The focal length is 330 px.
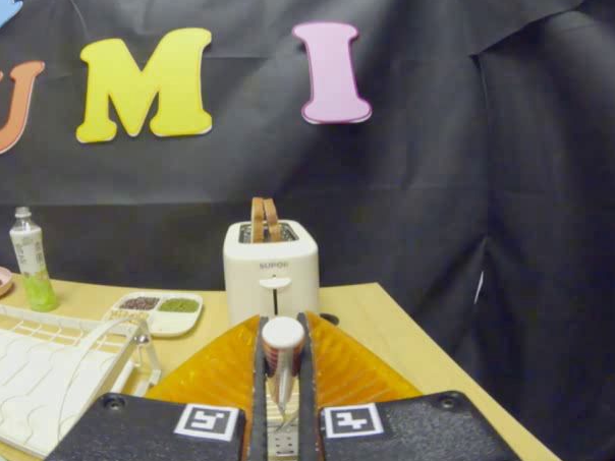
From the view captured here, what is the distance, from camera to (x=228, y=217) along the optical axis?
0.691m

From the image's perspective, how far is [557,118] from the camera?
0.477 m

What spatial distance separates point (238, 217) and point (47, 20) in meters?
0.861

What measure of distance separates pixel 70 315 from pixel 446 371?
58.3 centimetres

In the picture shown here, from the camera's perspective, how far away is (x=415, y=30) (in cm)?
67.8

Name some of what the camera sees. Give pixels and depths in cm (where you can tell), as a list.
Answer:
- white toaster (271,269): 38.4 cm
- spoon (283,340)
- green-bottomed bottle (33,260): 41.8 cm
- white divided tray (162,312): 49.4 cm
- white wire dish rack (0,360)

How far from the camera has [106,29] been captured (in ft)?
1.789

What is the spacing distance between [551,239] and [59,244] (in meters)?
1.109

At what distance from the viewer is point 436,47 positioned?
694mm

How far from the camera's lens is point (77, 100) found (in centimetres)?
57.2

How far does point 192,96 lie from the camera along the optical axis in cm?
62.9

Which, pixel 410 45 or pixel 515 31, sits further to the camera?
pixel 410 45

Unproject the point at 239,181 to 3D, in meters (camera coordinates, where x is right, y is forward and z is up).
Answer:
(-0.144, 0.682, 0.118)

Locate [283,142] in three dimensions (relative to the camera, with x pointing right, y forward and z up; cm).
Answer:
(-5.1, 68.4, 21.6)

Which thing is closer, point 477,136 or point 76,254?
point 76,254

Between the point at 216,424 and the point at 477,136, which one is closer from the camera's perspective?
the point at 216,424

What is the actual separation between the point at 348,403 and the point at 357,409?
0.041 ft

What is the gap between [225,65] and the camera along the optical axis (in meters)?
0.628
